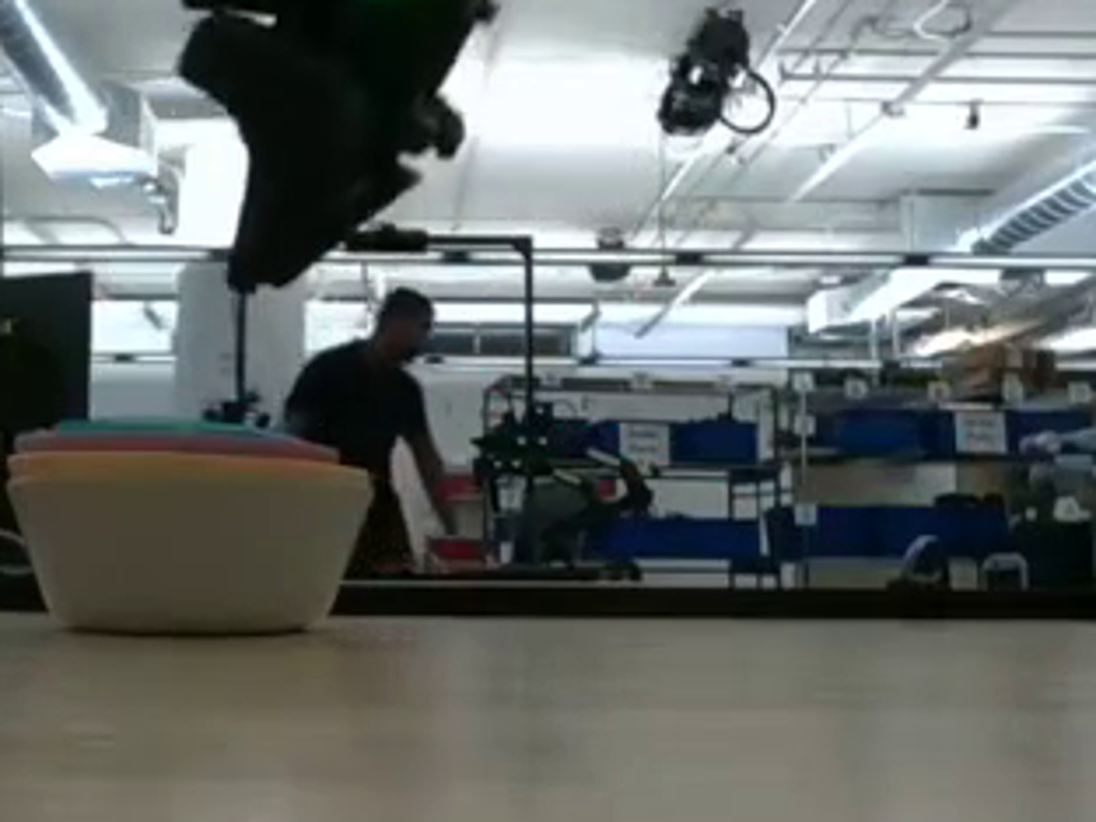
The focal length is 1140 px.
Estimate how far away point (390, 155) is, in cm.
49.7
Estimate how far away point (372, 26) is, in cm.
42.2
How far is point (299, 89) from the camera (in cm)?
36.8
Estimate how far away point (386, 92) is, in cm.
42.9
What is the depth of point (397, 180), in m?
0.483
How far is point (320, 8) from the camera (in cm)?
43.4
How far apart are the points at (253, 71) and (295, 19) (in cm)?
7.0
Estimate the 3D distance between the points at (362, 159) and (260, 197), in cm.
5.9
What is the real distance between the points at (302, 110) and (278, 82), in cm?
1.2
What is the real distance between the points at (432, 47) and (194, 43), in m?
0.098
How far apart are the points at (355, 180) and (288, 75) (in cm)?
6.5
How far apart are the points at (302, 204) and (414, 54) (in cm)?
7.0
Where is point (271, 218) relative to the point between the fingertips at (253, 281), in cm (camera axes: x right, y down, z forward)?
1.2, -1.9, -4.0
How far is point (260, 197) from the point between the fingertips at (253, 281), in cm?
4.9
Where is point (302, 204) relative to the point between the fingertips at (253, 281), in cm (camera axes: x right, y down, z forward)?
2.5, -2.3, -4.9
